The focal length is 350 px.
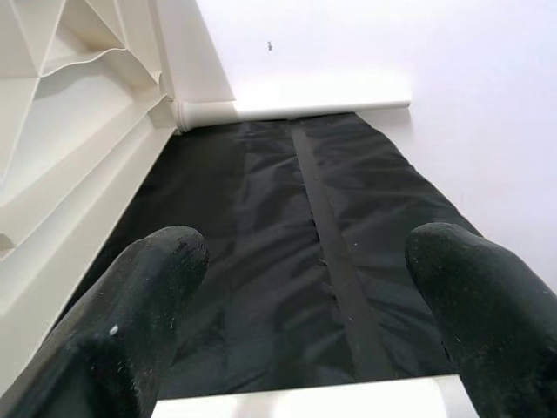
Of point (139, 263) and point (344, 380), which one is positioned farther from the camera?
point (344, 380)

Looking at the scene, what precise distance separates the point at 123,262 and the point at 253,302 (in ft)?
0.541

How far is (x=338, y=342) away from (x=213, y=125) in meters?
0.417

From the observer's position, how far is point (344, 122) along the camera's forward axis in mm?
513

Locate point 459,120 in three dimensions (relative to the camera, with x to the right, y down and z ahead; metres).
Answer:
(0.280, -0.132, 0.540)

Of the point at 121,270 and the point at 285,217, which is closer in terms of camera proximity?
the point at 121,270

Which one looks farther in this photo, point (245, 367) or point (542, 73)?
point (542, 73)

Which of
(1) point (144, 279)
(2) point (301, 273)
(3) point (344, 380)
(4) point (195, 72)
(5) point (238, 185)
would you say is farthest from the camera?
(4) point (195, 72)

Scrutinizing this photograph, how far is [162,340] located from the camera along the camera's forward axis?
0.072m

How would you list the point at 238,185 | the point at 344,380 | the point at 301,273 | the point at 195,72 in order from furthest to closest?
the point at 195,72 → the point at 238,185 → the point at 301,273 → the point at 344,380

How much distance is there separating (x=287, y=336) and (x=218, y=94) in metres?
0.419

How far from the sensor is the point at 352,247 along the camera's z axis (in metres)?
0.265

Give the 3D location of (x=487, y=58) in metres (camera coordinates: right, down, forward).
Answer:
(0.299, -0.210, 0.499)

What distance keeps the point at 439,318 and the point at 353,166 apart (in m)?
0.315

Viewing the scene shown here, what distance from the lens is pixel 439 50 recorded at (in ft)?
1.633

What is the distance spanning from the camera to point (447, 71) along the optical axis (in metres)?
0.510

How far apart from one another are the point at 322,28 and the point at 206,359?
456 millimetres

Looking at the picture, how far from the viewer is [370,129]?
1.598 feet

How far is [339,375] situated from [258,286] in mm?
87

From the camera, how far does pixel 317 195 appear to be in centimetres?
34.4

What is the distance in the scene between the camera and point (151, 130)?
0.472m

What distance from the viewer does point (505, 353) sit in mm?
64

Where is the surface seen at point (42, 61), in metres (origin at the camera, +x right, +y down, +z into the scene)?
(-0.132, -0.081, 0.196)
